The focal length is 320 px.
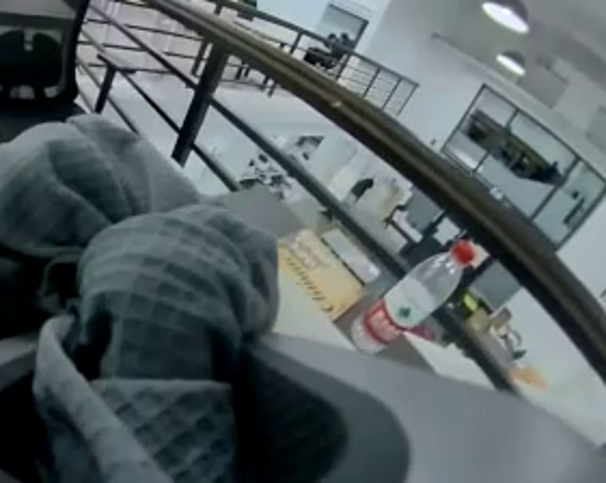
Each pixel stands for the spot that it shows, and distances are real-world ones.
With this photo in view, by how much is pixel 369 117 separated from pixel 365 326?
416 mm

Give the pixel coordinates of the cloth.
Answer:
(128, 255)

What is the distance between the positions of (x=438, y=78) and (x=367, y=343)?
25.038 feet

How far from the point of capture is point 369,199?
27.095 feet

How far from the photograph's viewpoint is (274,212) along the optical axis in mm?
711

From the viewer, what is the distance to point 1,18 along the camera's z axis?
26.69 inches

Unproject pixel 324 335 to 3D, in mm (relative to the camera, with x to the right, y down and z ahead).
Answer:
(16, 64, 241)

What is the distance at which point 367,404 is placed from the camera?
92mm

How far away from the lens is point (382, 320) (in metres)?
0.54

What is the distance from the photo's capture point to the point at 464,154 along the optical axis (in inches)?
284.63

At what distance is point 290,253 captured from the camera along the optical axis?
583 mm

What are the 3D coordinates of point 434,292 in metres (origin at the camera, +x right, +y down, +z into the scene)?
(0.188, 0.074, 0.502)

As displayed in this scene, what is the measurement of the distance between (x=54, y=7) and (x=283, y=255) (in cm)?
137.6

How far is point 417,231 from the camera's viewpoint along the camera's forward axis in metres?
8.16

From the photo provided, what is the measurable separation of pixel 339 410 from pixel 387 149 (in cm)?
66.8
